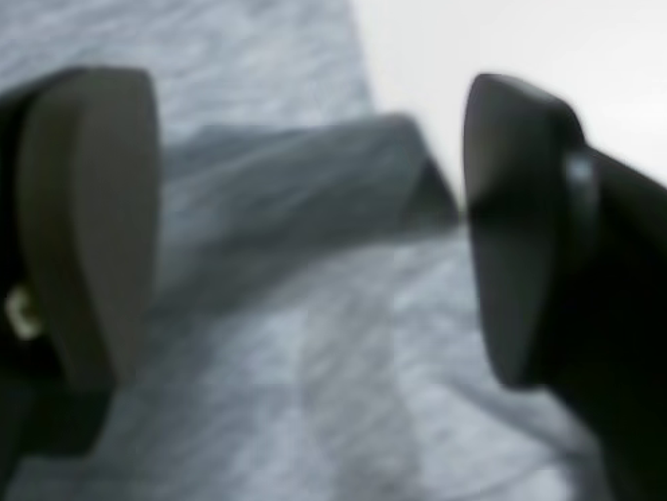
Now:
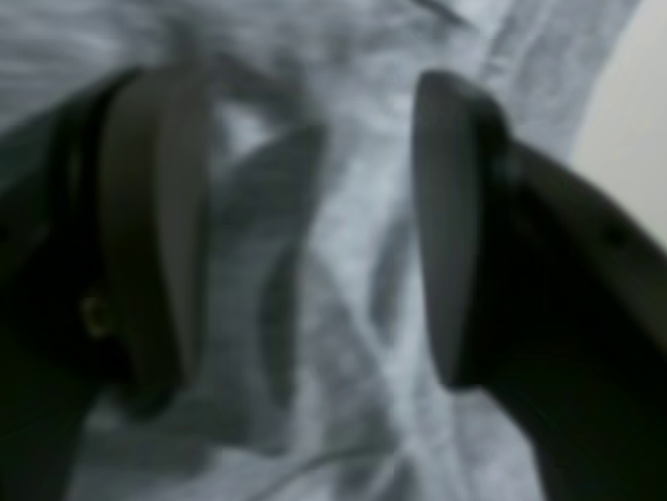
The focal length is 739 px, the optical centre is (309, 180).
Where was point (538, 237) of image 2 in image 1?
on the gripper
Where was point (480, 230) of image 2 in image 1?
on the gripper
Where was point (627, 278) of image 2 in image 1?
on the gripper
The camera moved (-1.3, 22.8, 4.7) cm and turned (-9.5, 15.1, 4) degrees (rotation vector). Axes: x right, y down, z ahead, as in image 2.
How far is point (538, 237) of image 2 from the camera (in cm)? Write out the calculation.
In image 1: it moves with the camera, so can't triangulate
Estimated depth ≈ 8.2 cm
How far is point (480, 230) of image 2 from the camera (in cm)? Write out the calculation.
In image 1: it moves with the camera, so can't triangulate
Estimated depth ≈ 8.7 cm
